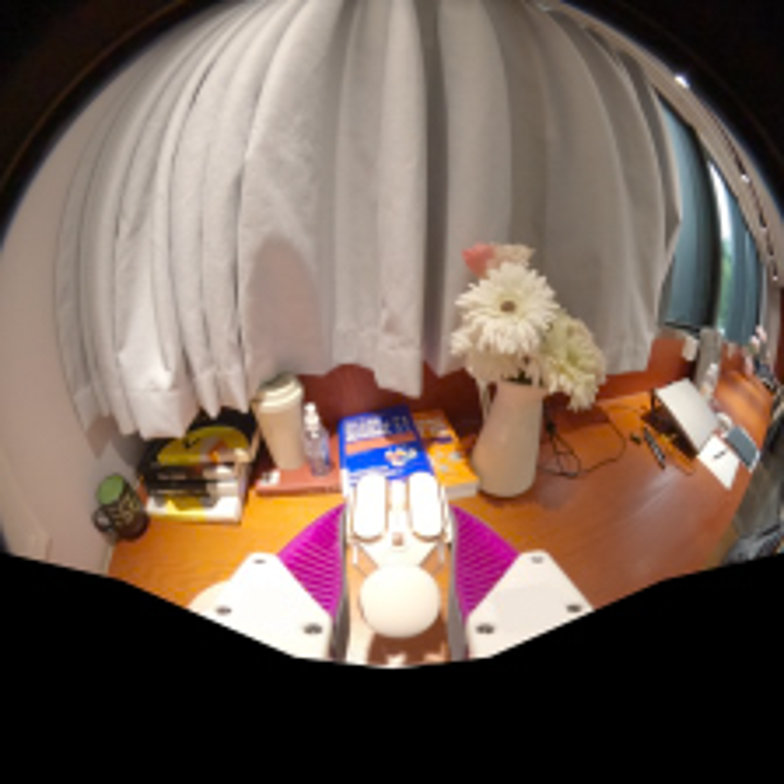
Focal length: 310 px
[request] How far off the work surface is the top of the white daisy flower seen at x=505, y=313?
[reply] 36.5cm.
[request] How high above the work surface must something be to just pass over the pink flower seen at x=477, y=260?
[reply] 39.0cm.
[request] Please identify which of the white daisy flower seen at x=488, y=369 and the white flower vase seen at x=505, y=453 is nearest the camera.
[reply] The white daisy flower.
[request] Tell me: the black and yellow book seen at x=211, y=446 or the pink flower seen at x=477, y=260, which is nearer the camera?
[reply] The pink flower.
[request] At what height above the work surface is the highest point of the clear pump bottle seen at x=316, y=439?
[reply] 15.4cm.
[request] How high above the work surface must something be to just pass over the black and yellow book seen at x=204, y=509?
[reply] 2.9cm.
